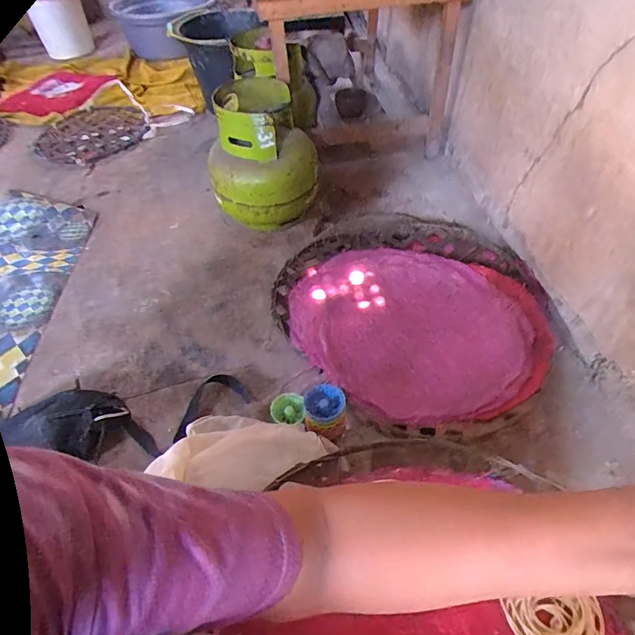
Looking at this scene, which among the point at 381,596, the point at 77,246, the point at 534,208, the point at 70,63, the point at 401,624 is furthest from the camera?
the point at 70,63

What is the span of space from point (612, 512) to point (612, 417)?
52.3 centimetres

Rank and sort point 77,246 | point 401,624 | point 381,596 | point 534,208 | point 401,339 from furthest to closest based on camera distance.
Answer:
point 77,246, point 534,208, point 401,339, point 401,624, point 381,596

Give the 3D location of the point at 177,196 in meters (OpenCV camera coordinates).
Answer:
(-0.362, -0.313, 1.153)

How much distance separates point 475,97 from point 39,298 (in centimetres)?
112.1

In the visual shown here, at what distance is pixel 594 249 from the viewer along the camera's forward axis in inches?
29.56

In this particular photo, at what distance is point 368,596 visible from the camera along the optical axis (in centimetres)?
29.3

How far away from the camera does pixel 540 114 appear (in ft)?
2.87

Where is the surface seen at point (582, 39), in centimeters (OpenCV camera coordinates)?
(44.1, -46.3, 74.0)

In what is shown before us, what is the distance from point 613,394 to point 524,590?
22.17 inches

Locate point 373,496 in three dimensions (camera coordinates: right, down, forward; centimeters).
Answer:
(3.8, 12.3, 30.7)

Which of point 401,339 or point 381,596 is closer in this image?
point 381,596

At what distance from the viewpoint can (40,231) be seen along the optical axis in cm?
107.6

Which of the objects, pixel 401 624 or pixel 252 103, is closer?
pixel 401 624

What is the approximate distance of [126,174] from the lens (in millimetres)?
1203

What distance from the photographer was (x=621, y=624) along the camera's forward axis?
0.35 metres

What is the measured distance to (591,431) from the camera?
2.360ft

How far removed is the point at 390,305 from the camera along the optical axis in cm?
88.3

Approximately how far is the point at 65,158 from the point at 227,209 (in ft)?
1.85

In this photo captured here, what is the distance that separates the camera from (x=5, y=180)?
46.32 inches

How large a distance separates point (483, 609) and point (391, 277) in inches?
25.86

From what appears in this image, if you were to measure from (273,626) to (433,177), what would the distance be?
1.12 metres

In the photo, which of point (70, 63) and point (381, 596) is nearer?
point (381, 596)
